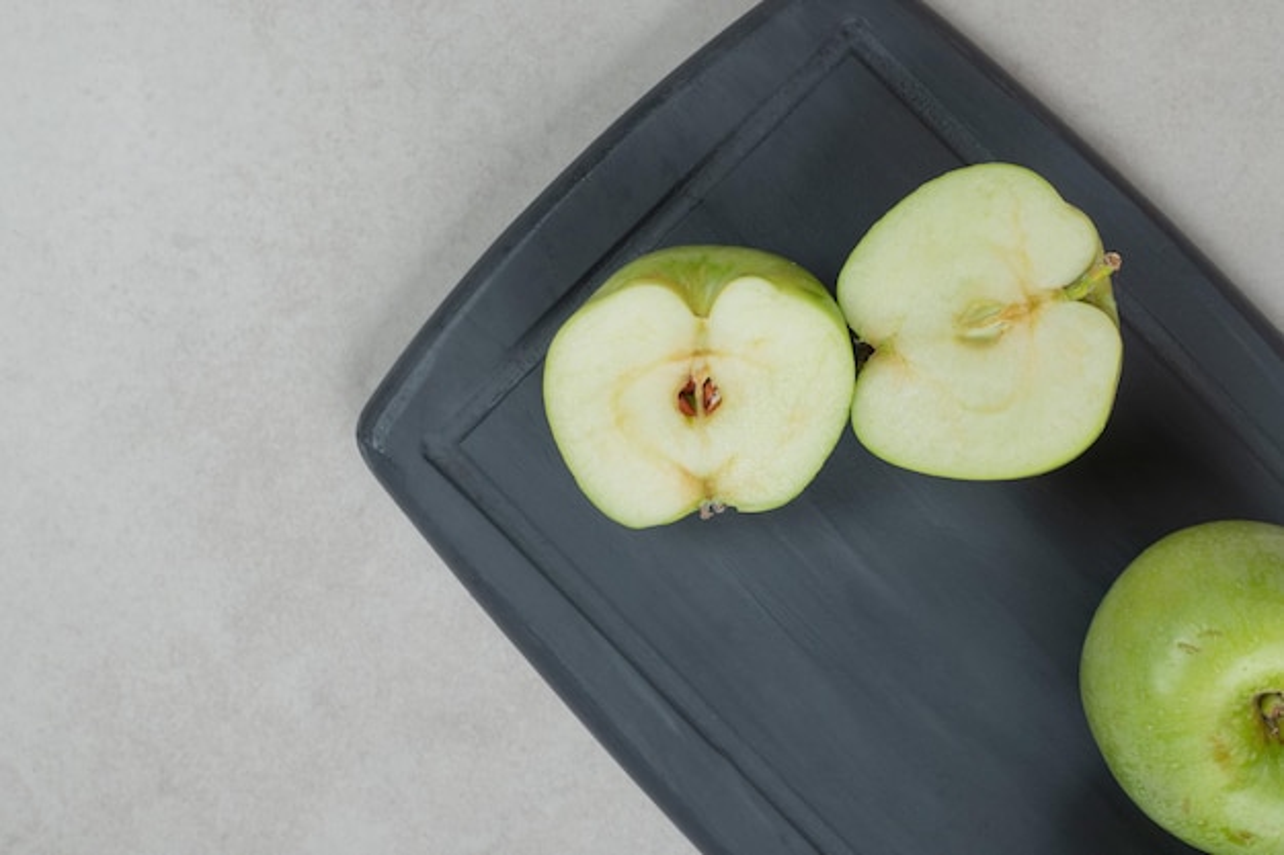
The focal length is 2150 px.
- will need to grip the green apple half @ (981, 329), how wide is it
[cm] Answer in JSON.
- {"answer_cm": 7.5}
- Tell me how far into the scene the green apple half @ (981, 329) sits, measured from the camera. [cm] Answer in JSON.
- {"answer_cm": 51.4}
